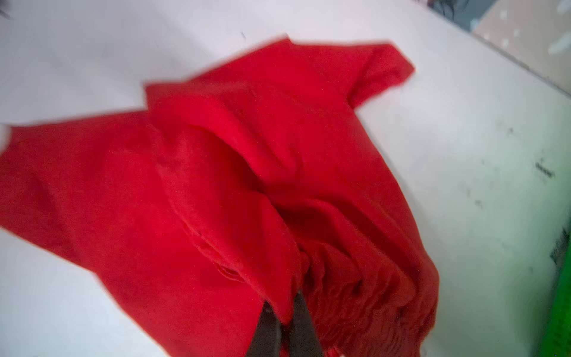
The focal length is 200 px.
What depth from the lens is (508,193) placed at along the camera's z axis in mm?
260

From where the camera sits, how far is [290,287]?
87 mm

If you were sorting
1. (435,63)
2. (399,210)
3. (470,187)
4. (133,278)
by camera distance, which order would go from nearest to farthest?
1. (133,278)
2. (399,210)
3. (470,187)
4. (435,63)

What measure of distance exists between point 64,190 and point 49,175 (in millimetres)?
21

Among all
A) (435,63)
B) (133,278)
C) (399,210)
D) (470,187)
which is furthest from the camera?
(435,63)

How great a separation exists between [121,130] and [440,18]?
0.503 metres

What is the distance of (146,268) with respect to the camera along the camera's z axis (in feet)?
0.623

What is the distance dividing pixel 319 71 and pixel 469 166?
0.762 feet

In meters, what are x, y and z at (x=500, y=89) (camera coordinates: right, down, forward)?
(0.331, -0.123, 0.306)

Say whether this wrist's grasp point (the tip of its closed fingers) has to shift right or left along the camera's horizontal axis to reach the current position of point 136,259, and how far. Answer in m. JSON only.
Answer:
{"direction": "left", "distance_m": 0.140}

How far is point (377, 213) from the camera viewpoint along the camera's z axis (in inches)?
7.78

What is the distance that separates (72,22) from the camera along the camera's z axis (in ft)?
0.960

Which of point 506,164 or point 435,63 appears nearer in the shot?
point 506,164

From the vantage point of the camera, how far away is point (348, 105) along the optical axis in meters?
0.246

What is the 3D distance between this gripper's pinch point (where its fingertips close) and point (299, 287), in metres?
0.011

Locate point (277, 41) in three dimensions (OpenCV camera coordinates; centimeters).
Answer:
(-1.0, -17.5, 28.0)

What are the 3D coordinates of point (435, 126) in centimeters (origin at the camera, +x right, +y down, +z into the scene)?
(21.3, -6.4, 28.1)

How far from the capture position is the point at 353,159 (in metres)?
0.225

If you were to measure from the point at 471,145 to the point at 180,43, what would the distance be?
17.15 inches

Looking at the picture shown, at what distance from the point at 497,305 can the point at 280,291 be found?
0.959 ft

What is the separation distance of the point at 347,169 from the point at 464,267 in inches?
6.94

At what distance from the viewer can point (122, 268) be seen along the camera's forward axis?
190 millimetres

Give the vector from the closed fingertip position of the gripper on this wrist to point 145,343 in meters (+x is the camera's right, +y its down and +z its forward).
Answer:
(-0.135, 0.102, 0.100)

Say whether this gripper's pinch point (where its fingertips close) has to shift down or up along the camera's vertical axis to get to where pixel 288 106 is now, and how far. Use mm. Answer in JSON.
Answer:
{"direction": "up", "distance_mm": 123}

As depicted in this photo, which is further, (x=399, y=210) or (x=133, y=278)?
(x=399, y=210)

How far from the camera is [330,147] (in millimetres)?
222

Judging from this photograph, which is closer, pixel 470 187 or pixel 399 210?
pixel 399 210
